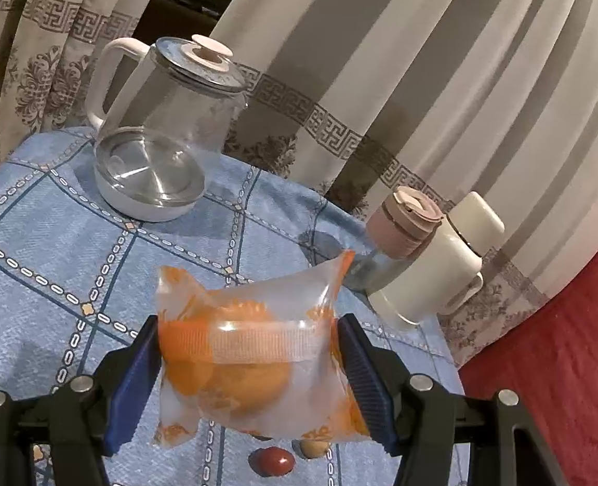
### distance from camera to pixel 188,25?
Somewhere near 17.2 in.

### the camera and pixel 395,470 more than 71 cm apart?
nope

